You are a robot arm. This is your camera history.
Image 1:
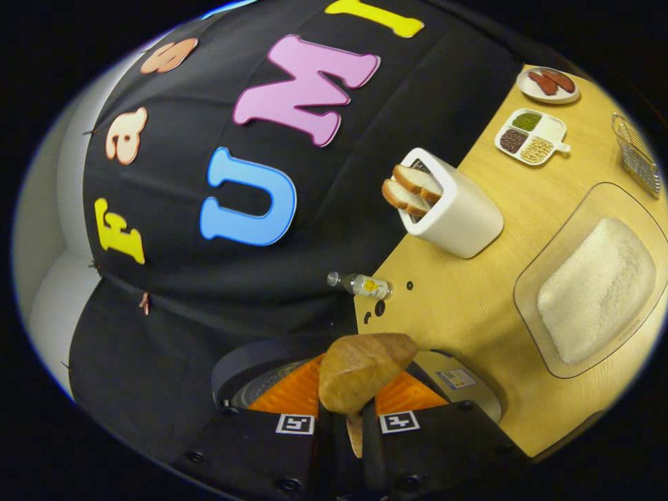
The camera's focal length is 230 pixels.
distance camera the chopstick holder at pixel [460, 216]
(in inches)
11.9 inches
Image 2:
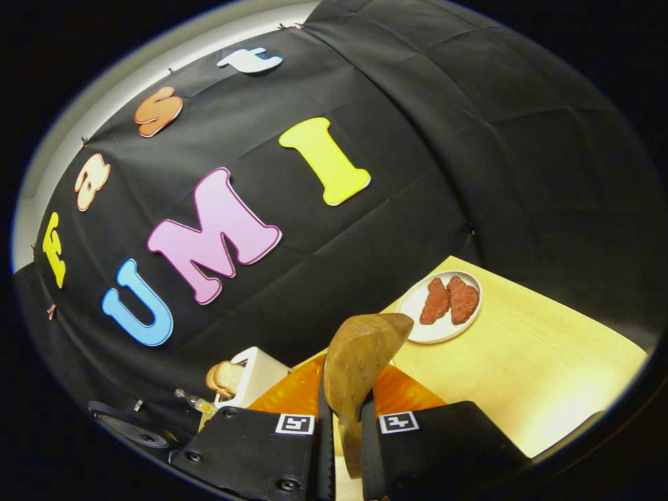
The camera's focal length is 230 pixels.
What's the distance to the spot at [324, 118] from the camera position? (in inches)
24.3 inches
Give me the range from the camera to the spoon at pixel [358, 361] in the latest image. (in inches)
3.2 inches
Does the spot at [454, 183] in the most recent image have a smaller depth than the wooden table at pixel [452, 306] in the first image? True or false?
false
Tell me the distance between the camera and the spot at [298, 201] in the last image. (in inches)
24.4 inches
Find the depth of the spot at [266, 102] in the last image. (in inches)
22.2 inches
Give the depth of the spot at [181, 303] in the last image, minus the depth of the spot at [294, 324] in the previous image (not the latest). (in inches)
-15.4 inches
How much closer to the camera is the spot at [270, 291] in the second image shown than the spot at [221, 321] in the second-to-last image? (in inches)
10.8 inches
